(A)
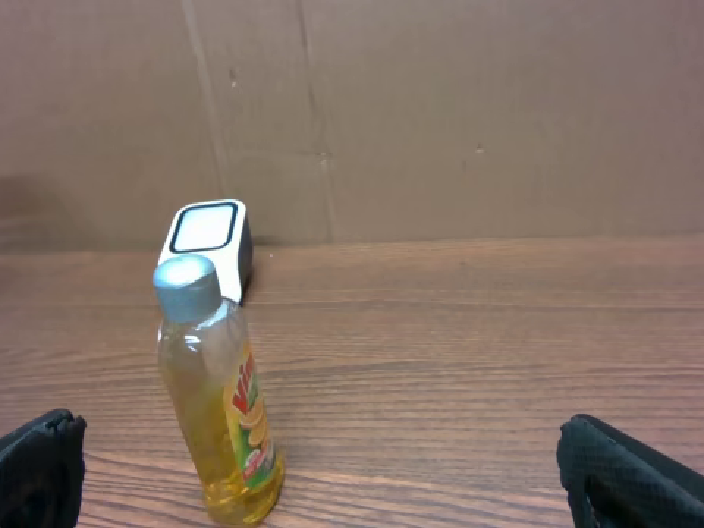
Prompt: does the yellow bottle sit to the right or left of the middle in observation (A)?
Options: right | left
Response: left

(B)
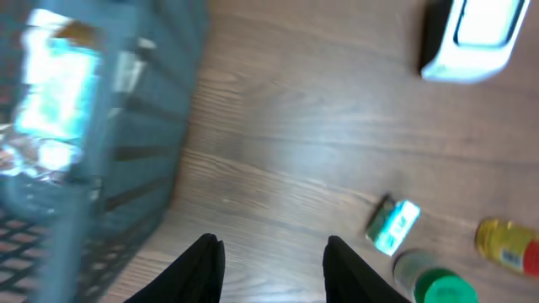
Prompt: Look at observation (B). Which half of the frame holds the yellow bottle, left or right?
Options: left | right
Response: right

